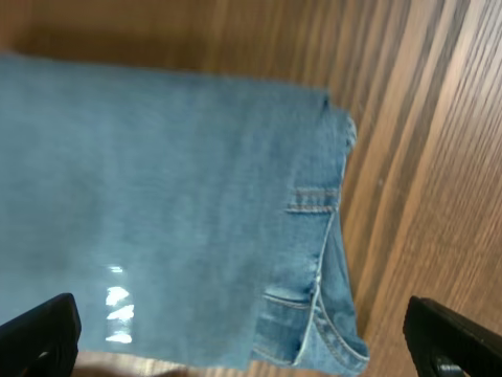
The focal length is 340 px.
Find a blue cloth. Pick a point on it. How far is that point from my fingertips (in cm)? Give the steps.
Where the fingertips would meet: pixel (249, 312), depth ≈ 9.5 cm
Blue cloth: pixel (144, 181), depth ≈ 17.7 cm
Forward = object depth − fingertip depth = 17.7 − 9.5 = 8.2 cm
Right of the fingertips ≈ -5.4 cm
Down from the fingertips ≈ -3.8 cm
Total distance = √(forward² + right² + down²) = √(8.2² + (-5.4)² + (-3.8)²) = 10.5 cm
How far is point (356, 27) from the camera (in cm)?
19.2
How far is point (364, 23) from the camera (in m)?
0.191
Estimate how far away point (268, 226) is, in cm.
16.6
